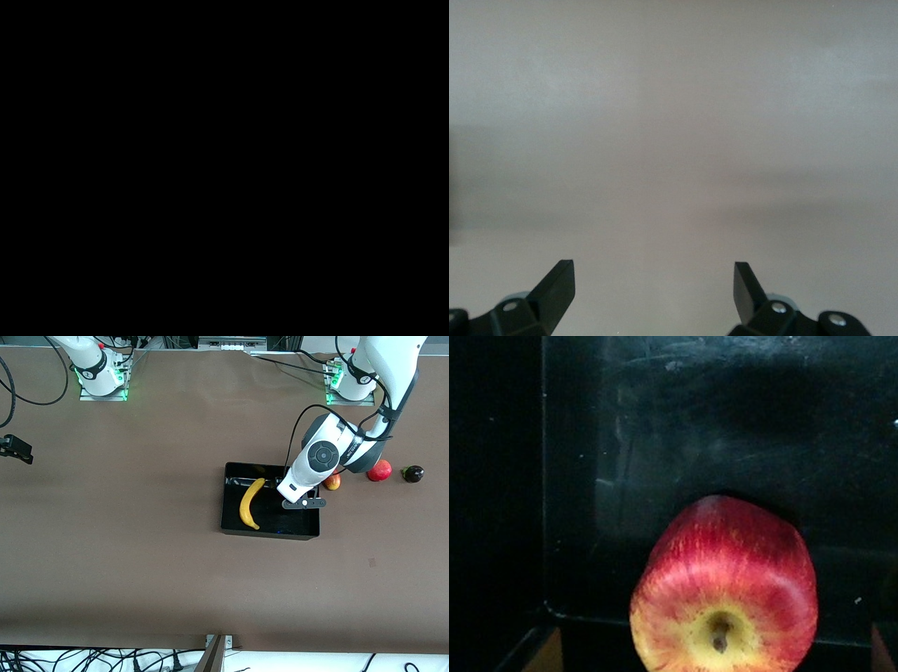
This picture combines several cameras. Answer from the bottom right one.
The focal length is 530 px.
### What three-part shift, in the hand's frame, reaches the red apple at [723, 600] (cm)? Use signs: + is right and up and forward.
[+0.1, +0.8, +0.9]

